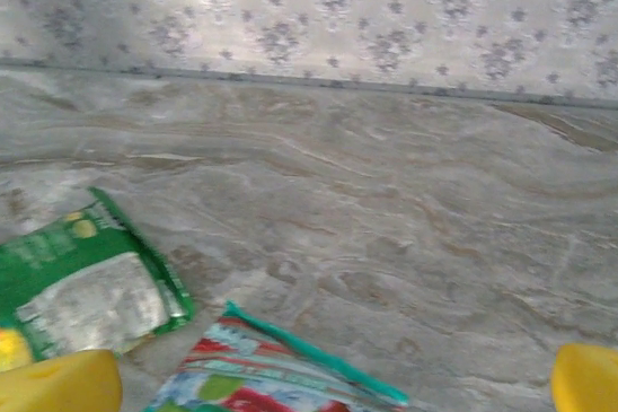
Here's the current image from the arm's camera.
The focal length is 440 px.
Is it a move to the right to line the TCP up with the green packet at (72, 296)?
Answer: Nope.
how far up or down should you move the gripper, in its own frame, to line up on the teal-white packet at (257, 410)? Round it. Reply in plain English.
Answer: 13 cm down in the tool frame.
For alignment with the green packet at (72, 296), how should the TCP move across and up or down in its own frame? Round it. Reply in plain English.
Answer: It's 16 cm left and 9 cm down in the gripper's frame.
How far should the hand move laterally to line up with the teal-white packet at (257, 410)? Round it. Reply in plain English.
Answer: Looks like 4 cm left.
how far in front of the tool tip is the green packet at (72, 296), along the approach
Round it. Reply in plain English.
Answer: The green packet at (72, 296): 15 cm.
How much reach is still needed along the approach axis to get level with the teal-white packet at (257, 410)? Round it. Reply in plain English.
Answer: Still 9 cm.
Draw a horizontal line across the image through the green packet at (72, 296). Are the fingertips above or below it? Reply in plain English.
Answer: The fingertips appear below the green packet at (72, 296) in the image.
